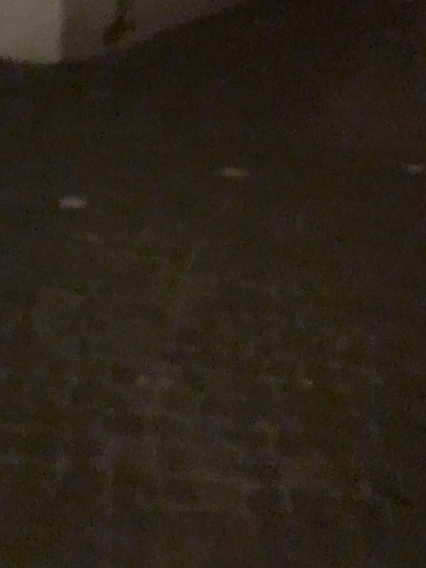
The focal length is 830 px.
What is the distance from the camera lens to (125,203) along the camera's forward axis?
131 inches

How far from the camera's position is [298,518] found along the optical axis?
6.31 ft

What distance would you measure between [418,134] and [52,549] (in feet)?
11.3

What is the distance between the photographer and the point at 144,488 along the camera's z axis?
1.96 meters

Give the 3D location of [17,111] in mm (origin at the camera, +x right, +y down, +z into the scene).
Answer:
(-991, -877, 4194)

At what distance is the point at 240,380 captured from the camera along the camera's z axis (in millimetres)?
2382

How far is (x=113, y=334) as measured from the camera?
2.52 m

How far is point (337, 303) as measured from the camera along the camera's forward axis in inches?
111

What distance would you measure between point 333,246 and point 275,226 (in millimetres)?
248

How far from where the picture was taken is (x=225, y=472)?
2039mm

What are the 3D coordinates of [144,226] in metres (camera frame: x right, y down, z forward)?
(-0.26, -0.22, 3.17)

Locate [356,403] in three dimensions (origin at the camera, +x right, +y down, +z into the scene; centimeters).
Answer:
(40, 33, 234)

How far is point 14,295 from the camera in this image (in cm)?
264

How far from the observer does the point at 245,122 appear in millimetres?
4389
